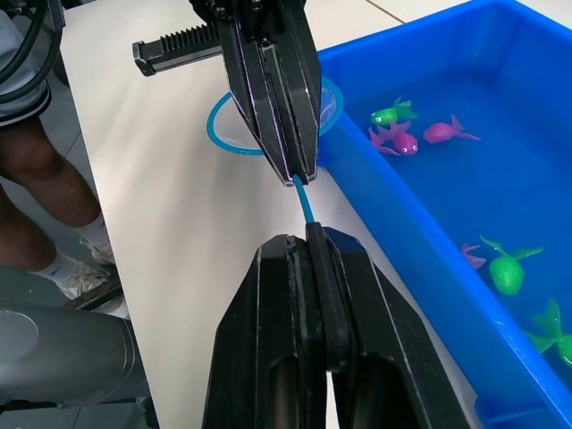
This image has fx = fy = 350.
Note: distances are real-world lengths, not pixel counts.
Query: Estimate the distance that separates point (67, 326) and point (441, 236). Tell me briefly.
Result: 35.0 cm
Query: Need depth of point (38, 171) from the camera. Tell me briefly.
Result: Roughly 81.1 cm from the viewpoint.
Query: In terms of depth, which comes first from the camera: point (549, 343) or point (79, 288)? Tell me briefly.
Result: Point (549, 343).
Query: Along the viewing direction, how far away is point (157, 101)? Tell me briefly.
Result: About 38.4 cm from the camera.
Query: Can you tell how far point (441, 236) is from the camera? Answer in a sentence.
Result: Point (441, 236) sits about 16.9 cm away.
Query: I want to know how far point (67, 326) is from the camera. Answer in a sentence.
Result: That's 34.0 cm.
Query: what depth is point (170, 375) at
Answer in a sentence.
Result: It's about 22.0 cm away.
